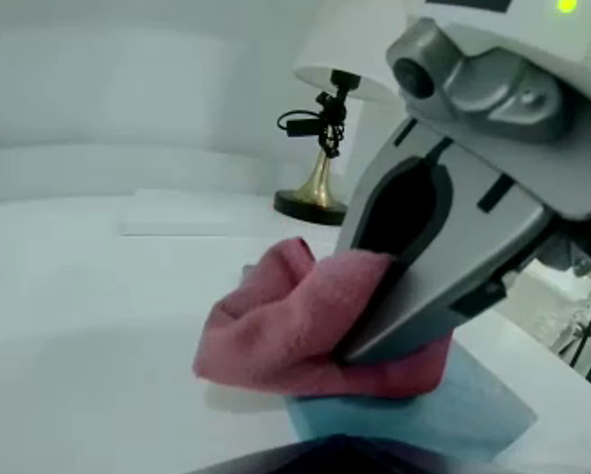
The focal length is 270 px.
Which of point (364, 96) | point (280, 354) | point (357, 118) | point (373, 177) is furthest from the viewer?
point (357, 118)

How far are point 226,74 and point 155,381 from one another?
48.6cm

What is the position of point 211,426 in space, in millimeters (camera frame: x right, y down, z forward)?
(-38, 75, 94)

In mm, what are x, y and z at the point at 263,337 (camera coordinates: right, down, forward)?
(-14, 41, 107)

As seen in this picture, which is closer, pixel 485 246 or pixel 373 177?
pixel 485 246

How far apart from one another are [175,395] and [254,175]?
451 mm

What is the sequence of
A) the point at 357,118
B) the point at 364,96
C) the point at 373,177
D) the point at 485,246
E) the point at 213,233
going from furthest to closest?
the point at 357,118, the point at 364,96, the point at 213,233, the point at 373,177, the point at 485,246

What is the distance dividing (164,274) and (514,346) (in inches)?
12.88

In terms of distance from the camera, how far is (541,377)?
154mm

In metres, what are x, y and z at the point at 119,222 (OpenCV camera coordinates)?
(-0.202, -0.024, 0.300)

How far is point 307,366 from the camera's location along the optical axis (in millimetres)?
110

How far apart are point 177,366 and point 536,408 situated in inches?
9.24

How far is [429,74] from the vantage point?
0.10 m

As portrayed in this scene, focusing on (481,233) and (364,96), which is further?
(364,96)

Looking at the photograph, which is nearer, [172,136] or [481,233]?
[481,233]

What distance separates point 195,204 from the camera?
0.40 metres

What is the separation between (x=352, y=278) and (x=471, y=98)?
85 millimetres

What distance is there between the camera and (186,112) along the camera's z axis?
0.45 m

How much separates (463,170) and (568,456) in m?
0.18

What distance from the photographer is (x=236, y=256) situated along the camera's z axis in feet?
0.88

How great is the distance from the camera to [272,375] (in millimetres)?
107

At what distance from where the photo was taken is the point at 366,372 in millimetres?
114

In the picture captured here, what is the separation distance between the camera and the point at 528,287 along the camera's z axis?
23.16 inches
